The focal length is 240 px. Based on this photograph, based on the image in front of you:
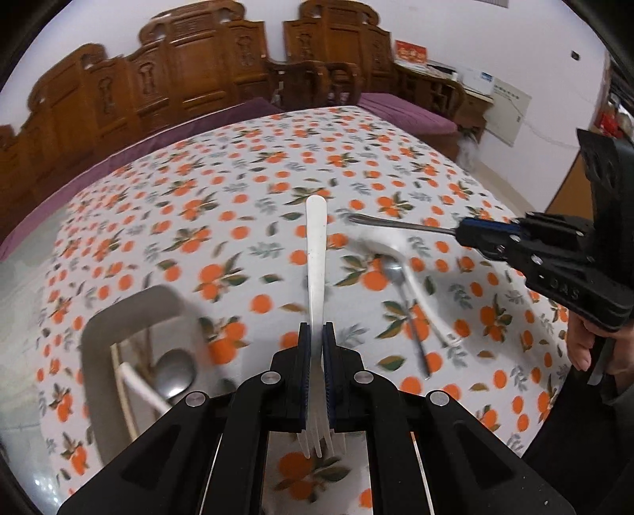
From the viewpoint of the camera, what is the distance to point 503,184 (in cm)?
127.0

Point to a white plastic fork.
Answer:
[316, 253]

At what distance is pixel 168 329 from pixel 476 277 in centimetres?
35.2

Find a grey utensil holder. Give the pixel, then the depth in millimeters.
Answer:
[118,317], 169 millimeters

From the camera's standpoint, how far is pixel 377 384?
0.244ft

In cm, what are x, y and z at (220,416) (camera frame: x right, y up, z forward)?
(-3.2, -4.9, 6.6)

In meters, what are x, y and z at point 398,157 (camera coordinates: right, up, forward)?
(0.159, 0.219, 0.420)

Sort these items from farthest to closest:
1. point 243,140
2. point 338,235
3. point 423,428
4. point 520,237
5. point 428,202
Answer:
1. point 243,140
2. point 428,202
3. point 338,235
4. point 520,237
5. point 423,428

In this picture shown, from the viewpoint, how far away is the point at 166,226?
0.292 m

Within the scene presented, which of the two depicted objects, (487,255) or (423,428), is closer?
(423,428)

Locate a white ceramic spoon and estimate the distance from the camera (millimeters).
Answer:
(382,241), 253 millimeters

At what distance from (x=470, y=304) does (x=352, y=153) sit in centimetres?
32.9

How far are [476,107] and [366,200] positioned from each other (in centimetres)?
153.8

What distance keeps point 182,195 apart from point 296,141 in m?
0.244

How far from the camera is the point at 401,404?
6.4 cm

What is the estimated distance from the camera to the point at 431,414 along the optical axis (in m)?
0.059

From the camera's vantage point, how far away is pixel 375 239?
257 millimetres

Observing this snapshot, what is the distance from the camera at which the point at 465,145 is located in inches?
51.17

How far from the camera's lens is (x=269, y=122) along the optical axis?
508 millimetres

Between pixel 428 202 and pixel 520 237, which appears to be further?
pixel 428 202

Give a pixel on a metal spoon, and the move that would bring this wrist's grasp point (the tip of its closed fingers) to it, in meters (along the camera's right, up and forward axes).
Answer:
[396, 273], offset (0.088, 0.031, 0.127)
